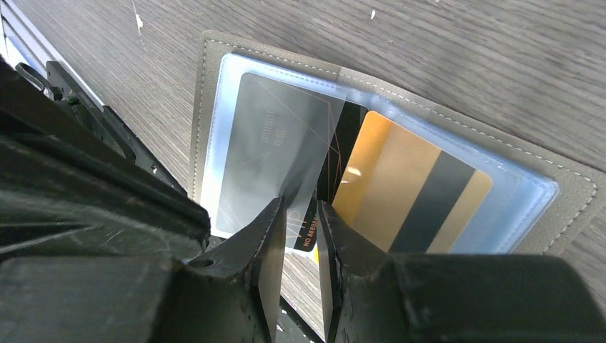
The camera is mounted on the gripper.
Operator: Can you see whether the surface at (246, 22) or the surface at (301, 97) is farther from the camera?
Robot: The surface at (246, 22).
Operator: From this vantage point, how far off is the surface at (383, 181)? (in centimeters) Round it.
Robot: Approximately 13cm.
Operator: Who's closer to the camera, the surface at (505, 104) or the surface at (302, 255)?
Robot: The surface at (505, 104).
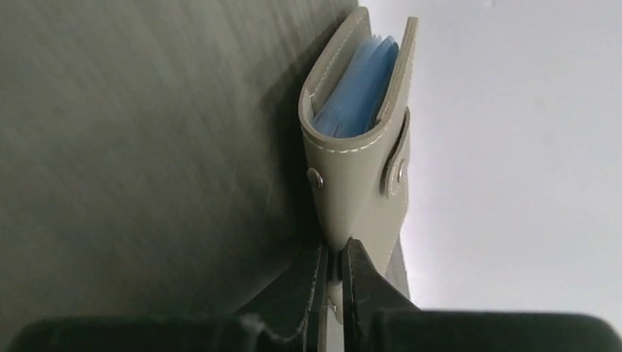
Operator: Can you see whether the surface at (587, 176) or the surface at (230, 44) is farther from the camera?
Robot: The surface at (587, 176).
Operator: From this vantage point, how far off is the surface at (608, 24)? (in centimeters) Round it.
Robot: Approximately 14cm.
Operator: Who's closer to the camera, the surface at (449, 30) or the surface at (613, 311)?
Robot: The surface at (449, 30).
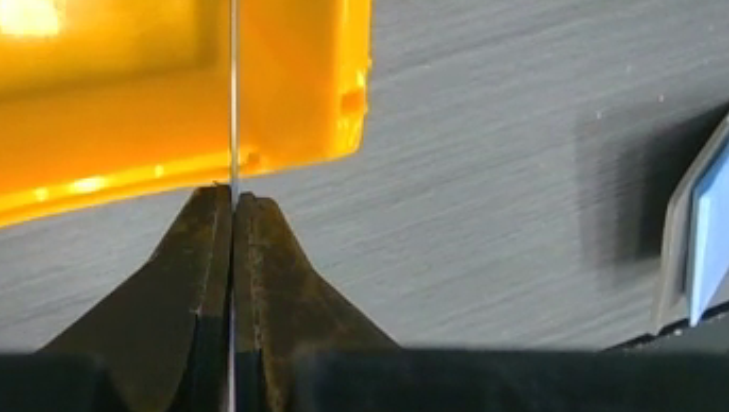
Operator: Can you see whether the surface at (628, 300) or the surface at (73, 264) is farther from the camera?
Robot: The surface at (628, 300).
Operator: From this vantage point, how far off is the surface at (498, 294)? (in centimeters) Round it.
Robot: Approximately 46cm.
Operator: Who's closer to the camera, the surface at (222, 209) or the surface at (443, 228)?
Robot: The surface at (222, 209).
